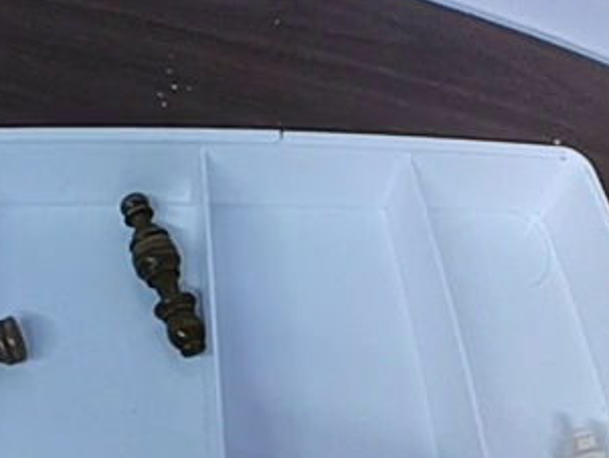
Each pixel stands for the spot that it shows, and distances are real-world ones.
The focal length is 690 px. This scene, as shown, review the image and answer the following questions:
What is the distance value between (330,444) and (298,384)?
0.02 metres

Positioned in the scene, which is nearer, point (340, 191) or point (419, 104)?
point (340, 191)

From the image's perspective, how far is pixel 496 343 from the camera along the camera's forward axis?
0.26m

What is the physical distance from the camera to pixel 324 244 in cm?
27.4

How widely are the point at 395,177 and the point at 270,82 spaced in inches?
3.67

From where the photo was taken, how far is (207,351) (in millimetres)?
229

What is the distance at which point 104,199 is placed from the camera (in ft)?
0.85

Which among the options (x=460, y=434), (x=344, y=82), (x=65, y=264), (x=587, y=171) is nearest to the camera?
(x=460, y=434)

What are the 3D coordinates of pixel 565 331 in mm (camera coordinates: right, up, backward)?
(111, -41, -274)

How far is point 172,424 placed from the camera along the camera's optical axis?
216 mm

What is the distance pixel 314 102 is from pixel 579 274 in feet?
0.48

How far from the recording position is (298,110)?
32.5 cm

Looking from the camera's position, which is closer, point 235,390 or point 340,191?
point 235,390

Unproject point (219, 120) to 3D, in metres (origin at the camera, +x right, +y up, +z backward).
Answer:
(-0.038, 0.050, -0.311)

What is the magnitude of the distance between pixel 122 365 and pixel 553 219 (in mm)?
198

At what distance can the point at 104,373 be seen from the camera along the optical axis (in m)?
0.22

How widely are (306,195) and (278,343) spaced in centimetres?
6.5

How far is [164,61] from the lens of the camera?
32.9 centimetres

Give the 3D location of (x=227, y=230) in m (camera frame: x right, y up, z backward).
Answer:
(-0.030, 0.000, -0.268)

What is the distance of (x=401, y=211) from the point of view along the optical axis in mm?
274

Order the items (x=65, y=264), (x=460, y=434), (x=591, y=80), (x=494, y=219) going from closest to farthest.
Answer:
(x=460, y=434) < (x=65, y=264) < (x=494, y=219) < (x=591, y=80)

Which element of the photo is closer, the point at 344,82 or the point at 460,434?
the point at 460,434

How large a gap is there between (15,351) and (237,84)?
0.17 m
